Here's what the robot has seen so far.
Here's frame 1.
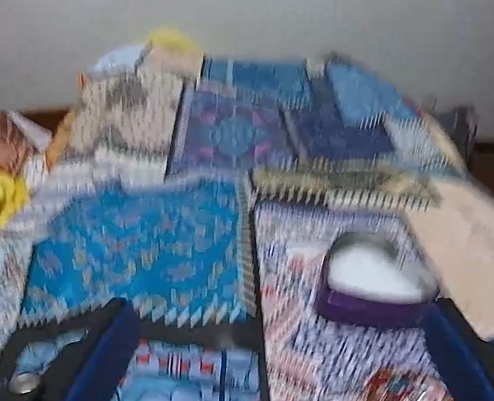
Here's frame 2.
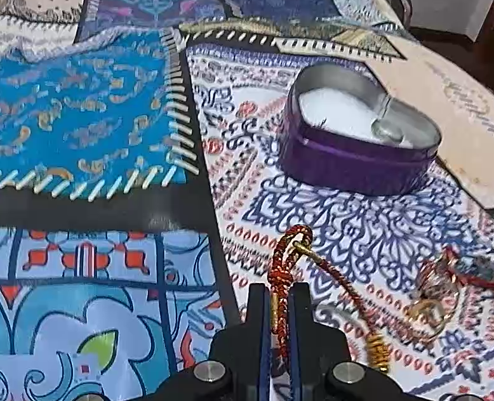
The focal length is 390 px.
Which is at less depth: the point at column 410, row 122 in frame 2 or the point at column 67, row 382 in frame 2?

The point at column 67, row 382 in frame 2.

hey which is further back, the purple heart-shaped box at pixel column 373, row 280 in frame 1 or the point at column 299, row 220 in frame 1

The point at column 299, row 220 in frame 1.

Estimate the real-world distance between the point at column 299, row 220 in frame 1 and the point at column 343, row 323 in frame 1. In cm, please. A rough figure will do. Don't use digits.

Fourteen centimetres.

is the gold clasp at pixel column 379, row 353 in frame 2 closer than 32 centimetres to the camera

Yes.

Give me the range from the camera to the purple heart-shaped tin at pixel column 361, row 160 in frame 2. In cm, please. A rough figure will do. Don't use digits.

Twenty centimetres.

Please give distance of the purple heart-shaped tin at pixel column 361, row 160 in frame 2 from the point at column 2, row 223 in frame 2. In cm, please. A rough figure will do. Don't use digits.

Eighteen centimetres.

